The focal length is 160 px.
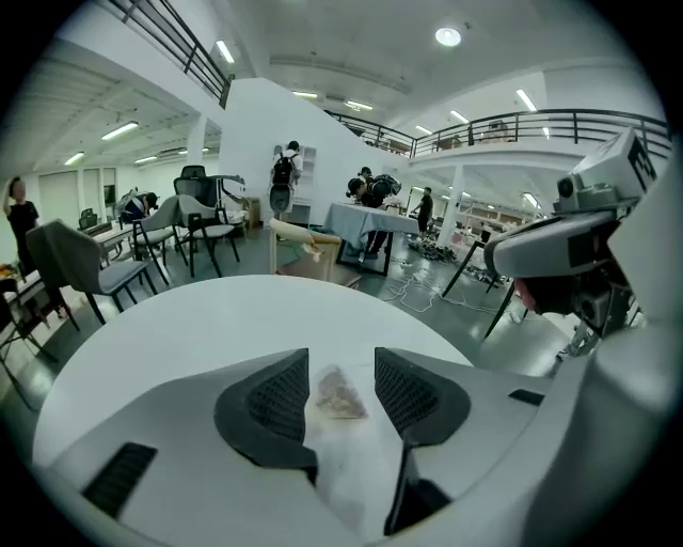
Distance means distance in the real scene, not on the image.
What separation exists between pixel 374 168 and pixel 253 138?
3205 mm

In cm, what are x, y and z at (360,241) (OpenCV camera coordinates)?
(18.0, -25.0, 148.0)

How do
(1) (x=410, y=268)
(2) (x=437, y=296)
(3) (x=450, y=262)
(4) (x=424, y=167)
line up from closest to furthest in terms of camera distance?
(2) (x=437, y=296) < (1) (x=410, y=268) < (3) (x=450, y=262) < (4) (x=424, y=167)

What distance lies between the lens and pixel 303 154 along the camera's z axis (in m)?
3.263

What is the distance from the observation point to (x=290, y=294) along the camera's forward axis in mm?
269

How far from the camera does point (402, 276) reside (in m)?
2.232

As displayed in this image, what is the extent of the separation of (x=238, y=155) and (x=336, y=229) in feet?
11.115

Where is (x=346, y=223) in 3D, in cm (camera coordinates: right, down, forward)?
(5.9, -47.6, 167.3)

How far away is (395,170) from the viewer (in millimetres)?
5584

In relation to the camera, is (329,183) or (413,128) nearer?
(329,183)

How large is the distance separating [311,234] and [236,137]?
4361mm

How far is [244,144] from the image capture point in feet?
9.526

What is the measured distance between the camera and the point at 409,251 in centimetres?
357.6

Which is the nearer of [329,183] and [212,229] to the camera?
[212,229]

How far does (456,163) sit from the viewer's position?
3.543m

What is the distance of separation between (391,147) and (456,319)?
6472 mm

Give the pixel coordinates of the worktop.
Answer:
(212, 319)

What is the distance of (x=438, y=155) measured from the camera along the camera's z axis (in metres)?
4.022
